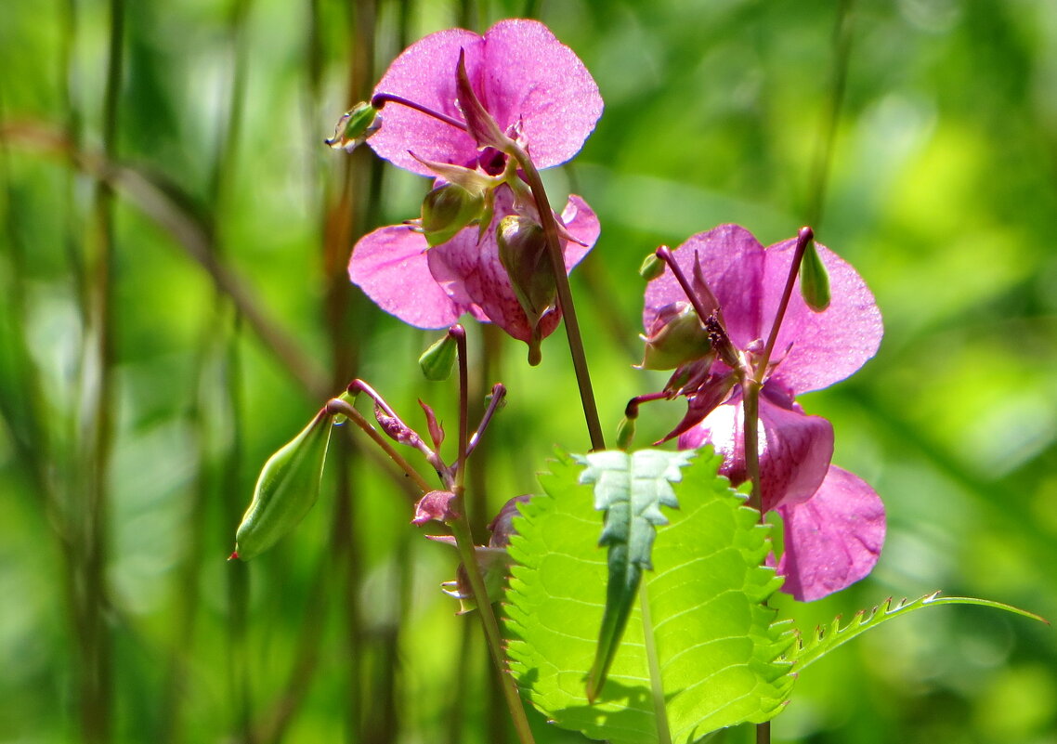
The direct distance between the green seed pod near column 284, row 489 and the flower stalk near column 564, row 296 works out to 3.4 centimetres.
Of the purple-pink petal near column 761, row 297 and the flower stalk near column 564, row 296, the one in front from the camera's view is the flower stalk.
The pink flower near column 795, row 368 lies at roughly 19.3 centimetres from the camera.
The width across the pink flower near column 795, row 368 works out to 2.3 centimetres.
